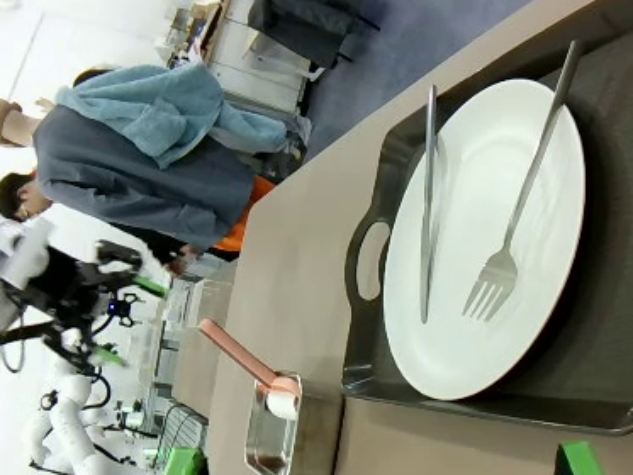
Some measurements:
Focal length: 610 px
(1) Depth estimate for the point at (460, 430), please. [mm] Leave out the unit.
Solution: 451
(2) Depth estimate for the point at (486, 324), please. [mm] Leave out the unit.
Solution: 423
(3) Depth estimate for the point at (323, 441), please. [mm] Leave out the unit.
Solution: 627
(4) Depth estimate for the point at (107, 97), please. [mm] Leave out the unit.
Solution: 1995
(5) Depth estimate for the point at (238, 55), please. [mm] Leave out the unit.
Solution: 4406
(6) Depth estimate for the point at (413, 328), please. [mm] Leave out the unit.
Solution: 523
